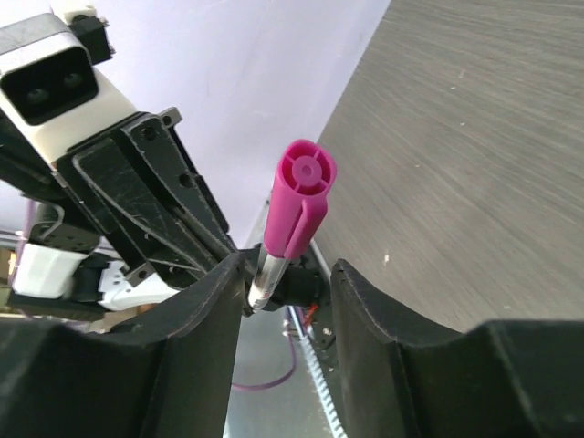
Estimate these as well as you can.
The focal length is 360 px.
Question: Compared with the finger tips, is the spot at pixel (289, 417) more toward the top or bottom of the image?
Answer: Bottom.

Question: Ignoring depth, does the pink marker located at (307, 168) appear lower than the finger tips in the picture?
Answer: No.

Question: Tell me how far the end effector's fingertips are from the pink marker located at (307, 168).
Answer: Approx. 75 millimetres.

